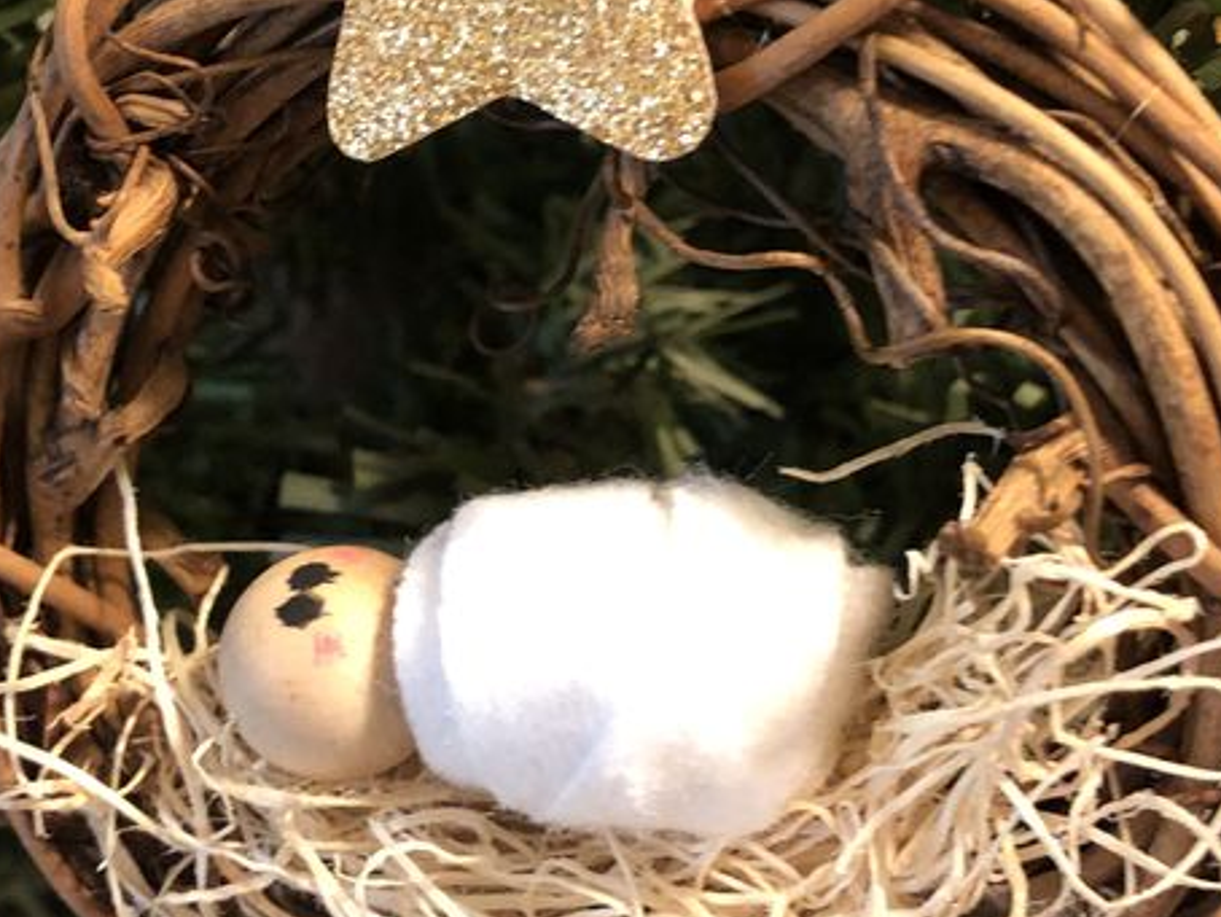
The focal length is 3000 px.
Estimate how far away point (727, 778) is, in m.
0.149
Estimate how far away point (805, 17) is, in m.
0.141
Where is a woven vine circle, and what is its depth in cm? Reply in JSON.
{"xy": [931, 254], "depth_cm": 14.2}
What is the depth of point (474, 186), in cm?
19.6
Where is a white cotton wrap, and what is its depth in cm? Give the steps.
Pixel: (636, 652)
Edge pixels: (394, 652), (867, 657)
Span in the image = sqrt((867 - 394)^2 + (657 - 652)^2) = 473 px
True span: about 2.3 cm
Distance = focal length * true span / span in the image = 3000 * 2.3 / 473 = 14.6 cm
